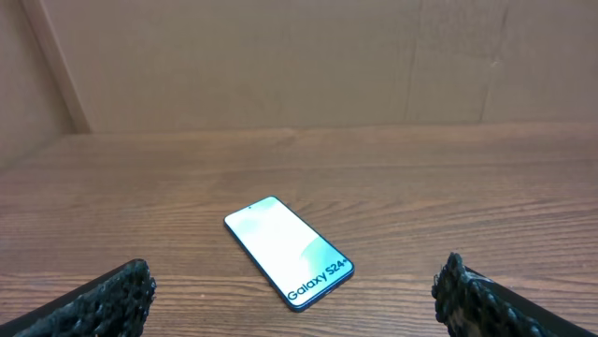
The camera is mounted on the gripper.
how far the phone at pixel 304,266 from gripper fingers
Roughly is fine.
roughly 0.21 m
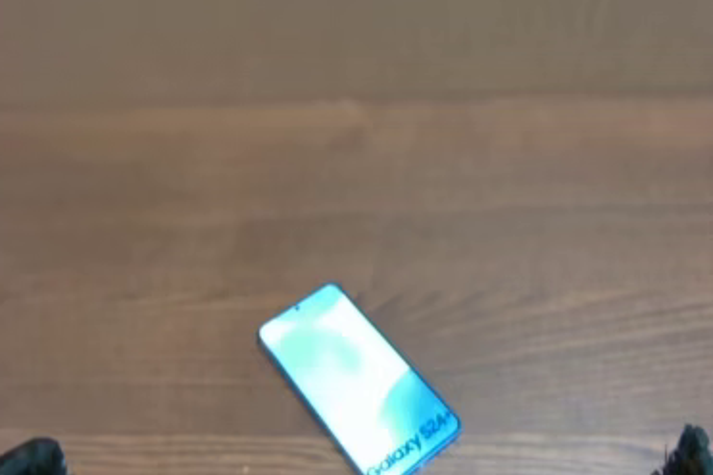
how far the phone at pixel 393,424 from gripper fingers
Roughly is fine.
roughly 0.34 m
